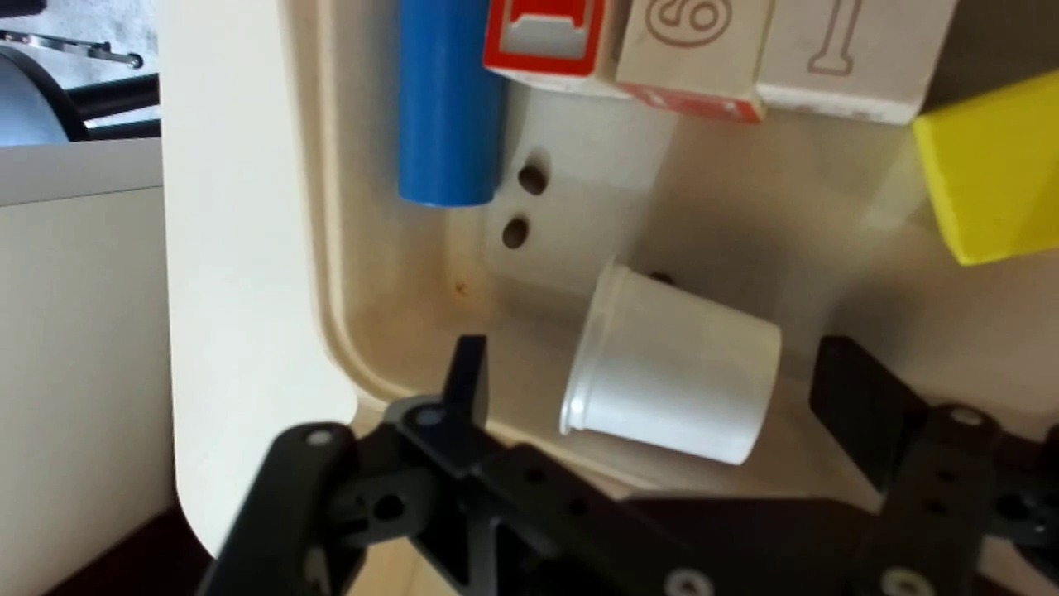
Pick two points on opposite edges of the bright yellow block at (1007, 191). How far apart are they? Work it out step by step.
Actual span ~ 3.0 cm
Endpoints: (984, 95), (1023, 254)
Span in pixels = sqrt((1023 - 984)**2 + (254 - 95)**2) = 164 px
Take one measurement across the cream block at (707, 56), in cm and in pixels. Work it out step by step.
Actual span ~ 2.9 cm
Endpoints: (621, 49), (757, 61)
Span in pixels = sqrt((757 - 621)**2 + (61 - 49)**2) = 137 px
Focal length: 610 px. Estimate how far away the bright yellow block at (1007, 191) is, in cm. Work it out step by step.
Depth = focal length * actual span / span in pixels = 610 * 3.0 / 164 = 11.2 cm
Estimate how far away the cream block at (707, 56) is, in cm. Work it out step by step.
Depth = focal length * actual span / span in pixels = 610 * 2.9 / 137 = 12.9 cm
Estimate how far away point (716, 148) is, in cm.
15.9
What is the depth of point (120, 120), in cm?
118.8
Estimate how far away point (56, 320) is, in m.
0.66
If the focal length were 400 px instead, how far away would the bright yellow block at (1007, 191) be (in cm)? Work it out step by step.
Depth = focal length * actual span / span in pixels = 400 * 3.0 / 164 = 7.3 cm
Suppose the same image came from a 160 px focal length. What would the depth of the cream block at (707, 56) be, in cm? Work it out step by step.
Depth = focal length * actual span / span in pixels = 160 * 2.9 / 137 = 3.4 cm
